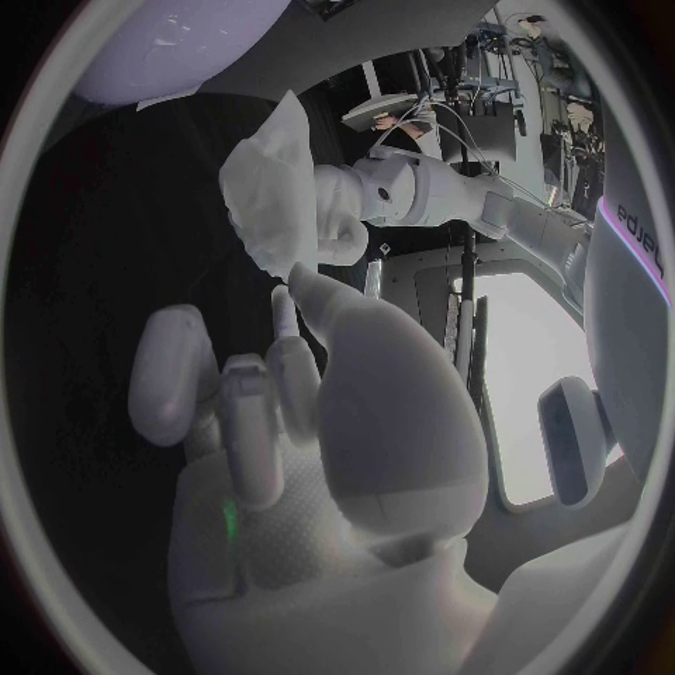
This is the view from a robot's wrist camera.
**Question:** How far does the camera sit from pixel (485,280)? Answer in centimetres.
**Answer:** around 168.0 centimetres

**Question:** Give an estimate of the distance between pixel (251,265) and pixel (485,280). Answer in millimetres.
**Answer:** around 2275 millimetres

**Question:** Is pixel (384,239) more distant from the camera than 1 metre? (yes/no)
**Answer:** yes

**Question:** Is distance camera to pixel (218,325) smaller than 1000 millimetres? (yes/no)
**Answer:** yes

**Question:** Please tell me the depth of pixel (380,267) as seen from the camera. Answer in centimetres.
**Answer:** around 290.4 centimetres

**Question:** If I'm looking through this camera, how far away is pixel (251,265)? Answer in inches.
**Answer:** around 30.8 inches

